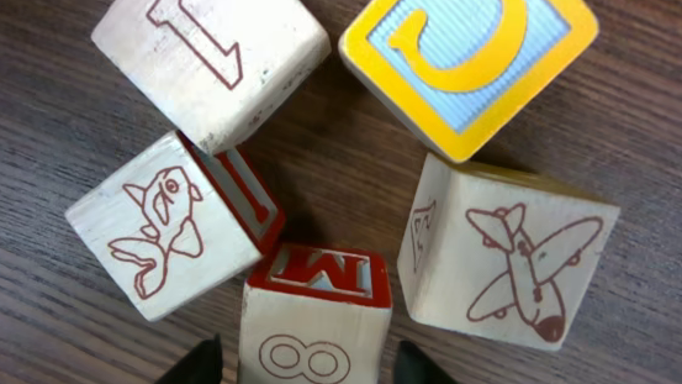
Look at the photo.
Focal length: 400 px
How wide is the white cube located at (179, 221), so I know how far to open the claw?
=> 38 millimeters
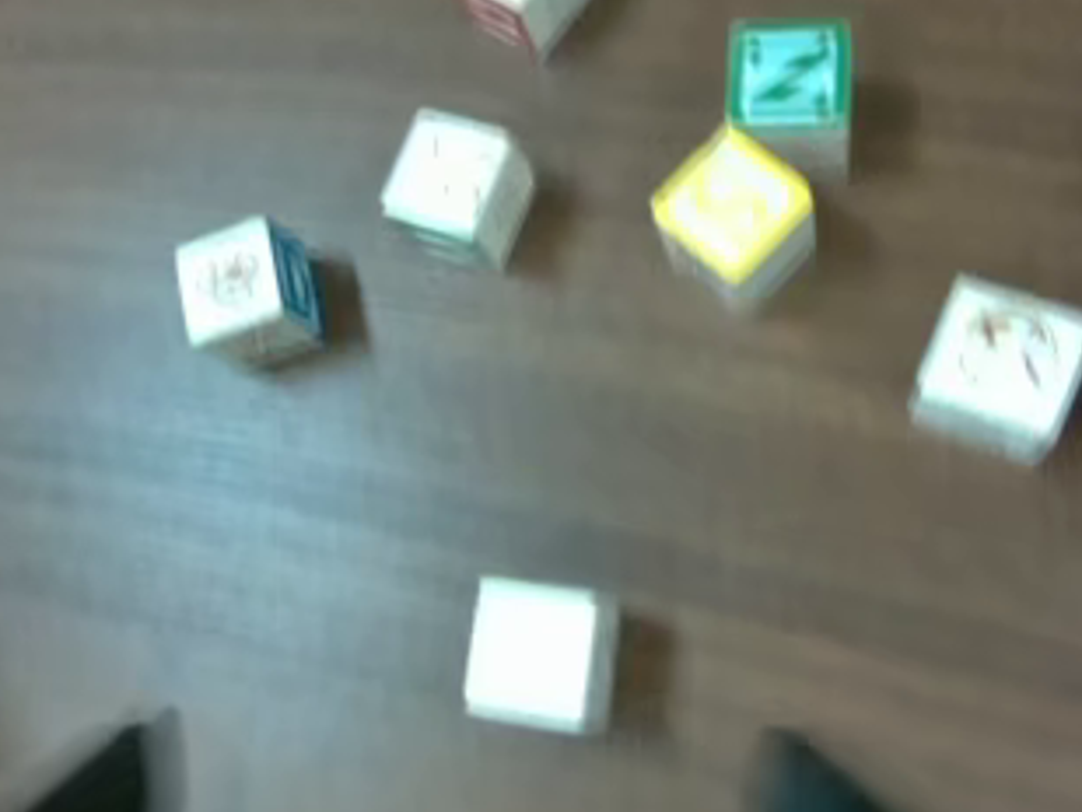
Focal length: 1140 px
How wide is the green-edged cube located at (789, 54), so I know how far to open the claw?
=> 29 millimeters
